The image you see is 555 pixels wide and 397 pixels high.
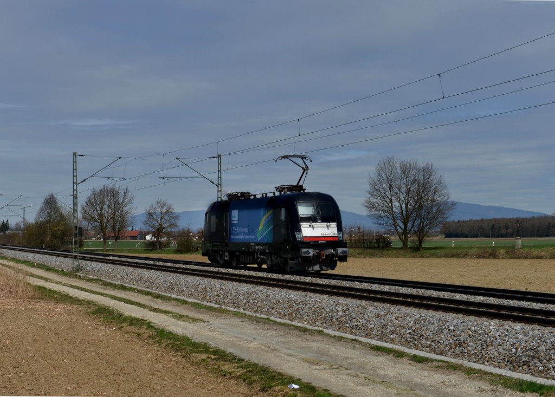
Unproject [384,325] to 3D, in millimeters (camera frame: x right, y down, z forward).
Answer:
(2744, 3251, 14078)

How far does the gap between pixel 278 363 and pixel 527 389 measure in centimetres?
426

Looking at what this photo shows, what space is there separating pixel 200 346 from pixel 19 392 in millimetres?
4029

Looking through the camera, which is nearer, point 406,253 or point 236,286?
point 236,286

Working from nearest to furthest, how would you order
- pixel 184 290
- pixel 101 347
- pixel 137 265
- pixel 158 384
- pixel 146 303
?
1. pixel 158 384
2. pixel 101 347
3. pixel 146 303
4. pixel 184 290
5. pixel 137 265

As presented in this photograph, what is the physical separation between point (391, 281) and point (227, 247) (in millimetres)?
12664

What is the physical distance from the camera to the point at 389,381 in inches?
355

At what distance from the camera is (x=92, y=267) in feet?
128

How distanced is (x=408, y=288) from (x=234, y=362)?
11919 mm

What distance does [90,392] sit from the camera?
337 inches

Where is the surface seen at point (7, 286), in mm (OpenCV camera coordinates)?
(-10764, 3505, 21922)

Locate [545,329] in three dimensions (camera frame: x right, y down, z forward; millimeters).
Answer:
(6139, 2992, 12578)

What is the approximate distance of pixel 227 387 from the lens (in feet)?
29.4

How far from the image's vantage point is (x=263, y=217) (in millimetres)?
30734

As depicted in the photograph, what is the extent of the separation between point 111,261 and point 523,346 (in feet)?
122

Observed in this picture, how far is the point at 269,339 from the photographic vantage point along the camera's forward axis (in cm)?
1264

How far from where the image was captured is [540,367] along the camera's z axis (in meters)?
10.3

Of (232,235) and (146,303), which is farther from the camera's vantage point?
(232,235)

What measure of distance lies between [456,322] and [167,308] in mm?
9597

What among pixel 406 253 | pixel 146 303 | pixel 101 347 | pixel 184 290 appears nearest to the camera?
pixel 101 347

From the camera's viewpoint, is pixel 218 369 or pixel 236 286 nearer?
pixel 218 369

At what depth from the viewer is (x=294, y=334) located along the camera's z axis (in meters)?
13.2

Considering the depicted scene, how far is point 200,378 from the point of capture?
9.49m
